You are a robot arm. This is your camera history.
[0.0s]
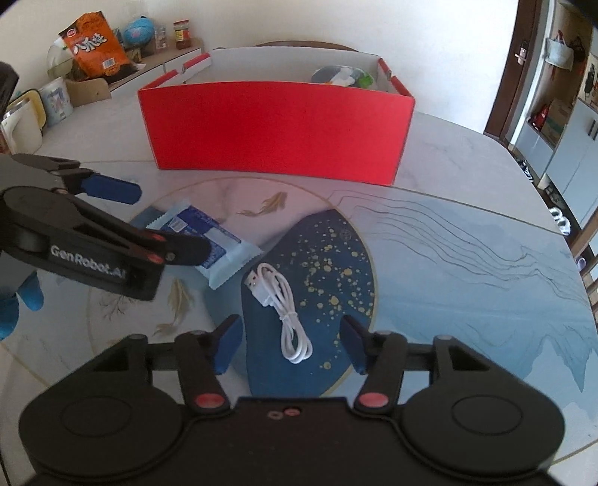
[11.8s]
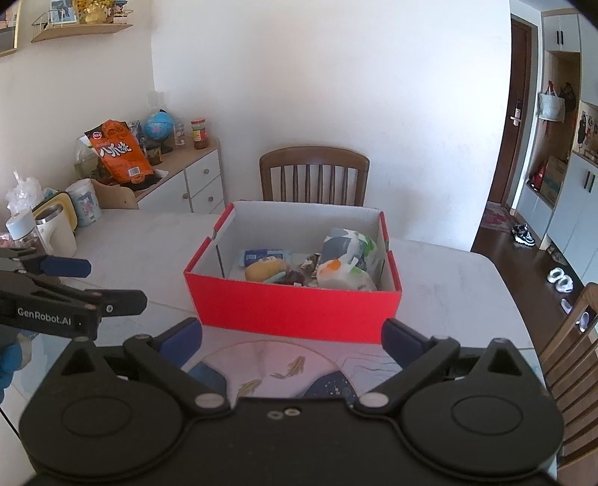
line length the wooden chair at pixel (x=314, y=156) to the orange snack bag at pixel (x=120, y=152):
0.73 meters
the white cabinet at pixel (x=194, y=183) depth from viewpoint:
1.05 meters
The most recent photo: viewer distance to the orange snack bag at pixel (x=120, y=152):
0.67 meters
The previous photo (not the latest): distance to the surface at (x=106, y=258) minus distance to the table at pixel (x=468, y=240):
-0.15 meters
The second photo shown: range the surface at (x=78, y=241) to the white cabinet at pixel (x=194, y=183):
0.55 meters
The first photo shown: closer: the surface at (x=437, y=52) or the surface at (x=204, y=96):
the surface at (x=204, y=96)
